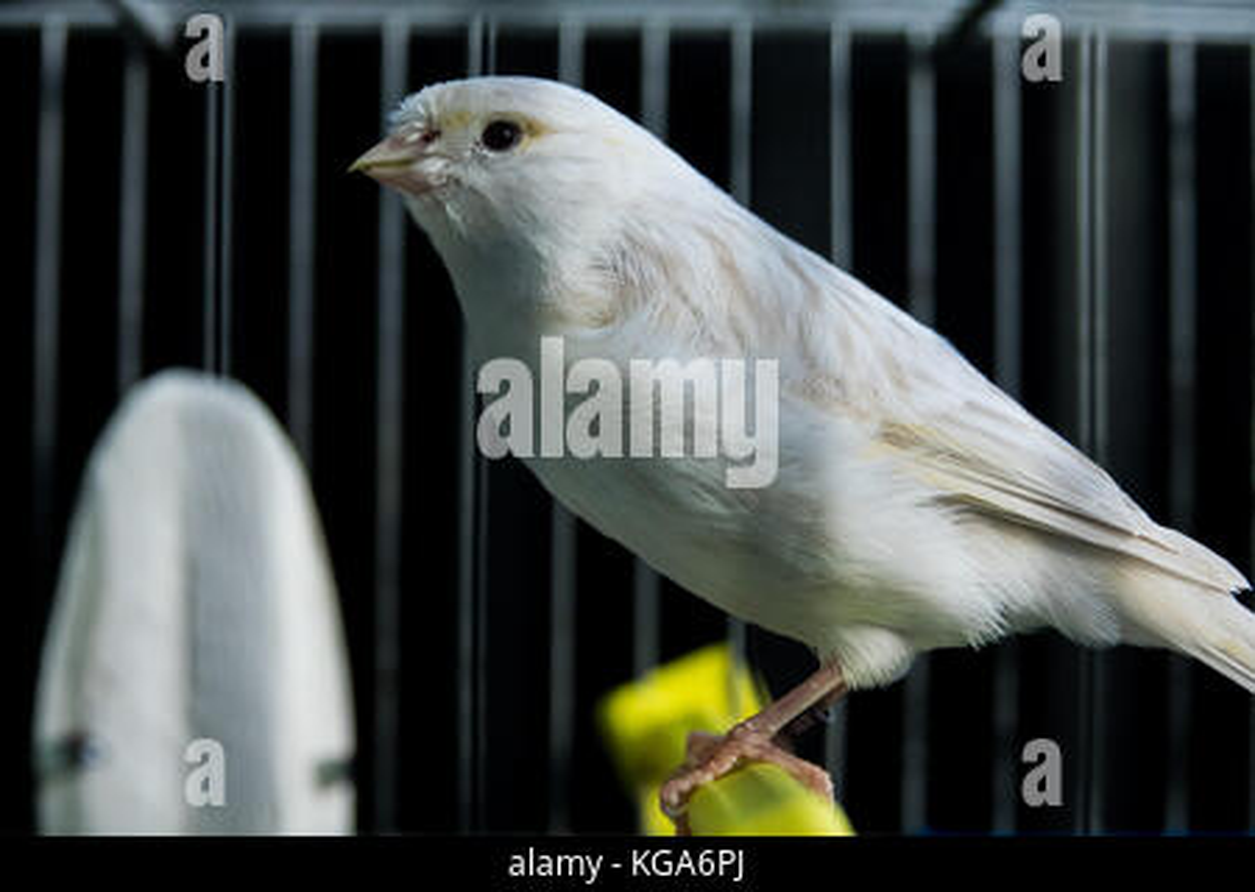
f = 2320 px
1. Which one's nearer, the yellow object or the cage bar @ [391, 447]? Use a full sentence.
Weighing the yellow object against the cage bar @ [391, 447] for camera distance, the nearer is the yellow object.
